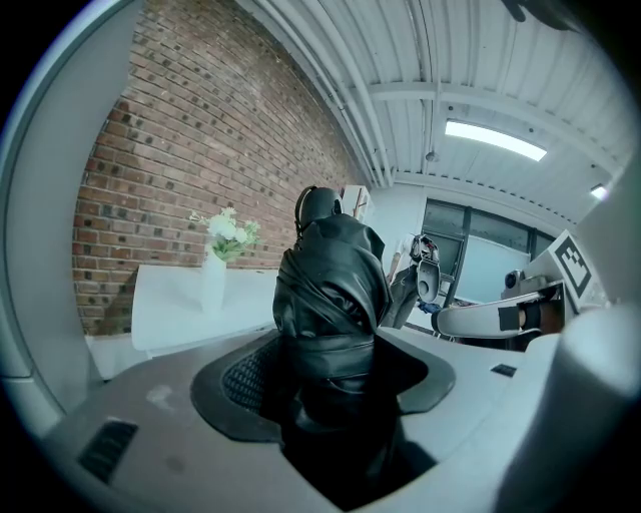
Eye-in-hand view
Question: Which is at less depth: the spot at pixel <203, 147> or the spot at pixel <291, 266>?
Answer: spot at pixel <291, 266>

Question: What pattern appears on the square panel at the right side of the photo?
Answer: A black-and-white blocky marker pattern

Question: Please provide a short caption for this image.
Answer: Black-wrapped equipment in a workspace

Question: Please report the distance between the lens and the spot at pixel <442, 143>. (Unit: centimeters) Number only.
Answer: 152.3

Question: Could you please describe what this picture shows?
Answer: A wide-angle view shows an upright object wrapped in shiny black material in an indoor workspace, with a vase of white flowers by a brick wall on the left and a white corrugated ceiling above.

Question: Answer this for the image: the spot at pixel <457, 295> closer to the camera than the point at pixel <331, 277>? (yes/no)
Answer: No

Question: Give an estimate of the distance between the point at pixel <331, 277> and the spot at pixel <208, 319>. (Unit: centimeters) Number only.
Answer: 47.5

